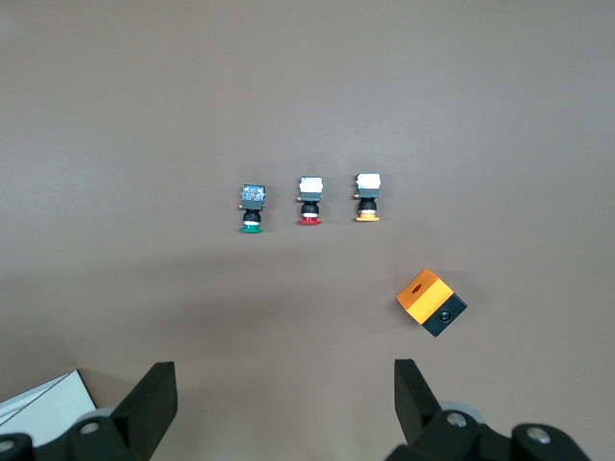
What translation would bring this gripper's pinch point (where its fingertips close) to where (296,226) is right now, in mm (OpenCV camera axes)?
(-13, -70, 482)

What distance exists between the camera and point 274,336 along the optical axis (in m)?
0.67

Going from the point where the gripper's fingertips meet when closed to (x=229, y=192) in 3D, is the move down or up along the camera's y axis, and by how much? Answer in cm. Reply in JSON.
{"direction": "up", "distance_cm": 12.8}

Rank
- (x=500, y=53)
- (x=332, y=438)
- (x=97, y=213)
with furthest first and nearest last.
(x=332, y=438)
(x=97, y=213)
(x=500, y=53)

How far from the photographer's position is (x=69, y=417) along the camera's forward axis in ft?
2.02

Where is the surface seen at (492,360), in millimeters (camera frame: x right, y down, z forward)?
(331, 234, 670)

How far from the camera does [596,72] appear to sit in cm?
60.3

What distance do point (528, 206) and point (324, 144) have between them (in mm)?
365

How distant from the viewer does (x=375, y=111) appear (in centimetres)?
61.9

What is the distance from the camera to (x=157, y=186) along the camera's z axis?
640mm

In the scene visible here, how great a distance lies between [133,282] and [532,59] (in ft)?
2.56

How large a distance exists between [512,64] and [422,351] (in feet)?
1.68

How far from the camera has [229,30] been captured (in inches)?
23.81

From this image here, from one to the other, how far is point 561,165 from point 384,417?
1.785ft

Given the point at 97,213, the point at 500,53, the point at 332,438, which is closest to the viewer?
the point at 500,53

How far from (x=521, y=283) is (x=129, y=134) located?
727mm

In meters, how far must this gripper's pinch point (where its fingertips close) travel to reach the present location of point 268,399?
0.58

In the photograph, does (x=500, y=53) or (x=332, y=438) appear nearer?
(x=500, y=53)

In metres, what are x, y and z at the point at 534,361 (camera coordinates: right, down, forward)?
(0.408, 0.236, 0.669)

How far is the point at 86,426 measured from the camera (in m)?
0.10

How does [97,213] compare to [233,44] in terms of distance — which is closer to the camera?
[233,44]

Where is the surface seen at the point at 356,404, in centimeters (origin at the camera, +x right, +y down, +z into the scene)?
(8.5, 32.1, 68.6)

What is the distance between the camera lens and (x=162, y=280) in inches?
26.00

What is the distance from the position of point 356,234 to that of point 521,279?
301 millimetres

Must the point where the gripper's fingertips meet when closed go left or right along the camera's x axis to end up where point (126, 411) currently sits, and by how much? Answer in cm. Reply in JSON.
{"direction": "left", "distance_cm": 4.6}

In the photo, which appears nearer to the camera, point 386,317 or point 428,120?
point 428,120

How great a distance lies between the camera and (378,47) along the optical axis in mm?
605
